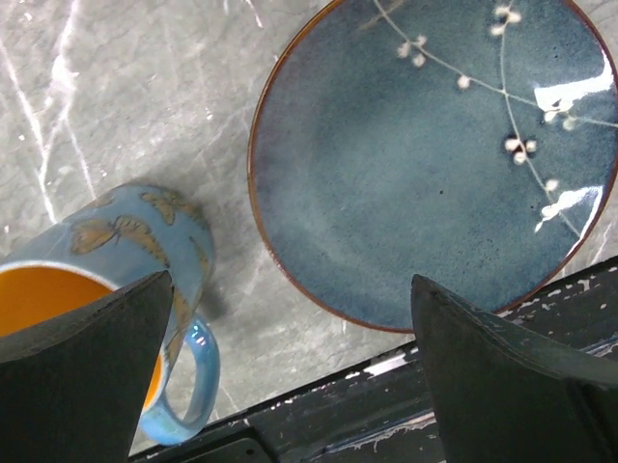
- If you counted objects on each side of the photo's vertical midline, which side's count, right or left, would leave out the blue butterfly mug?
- Right
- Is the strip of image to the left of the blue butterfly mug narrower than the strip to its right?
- Yes
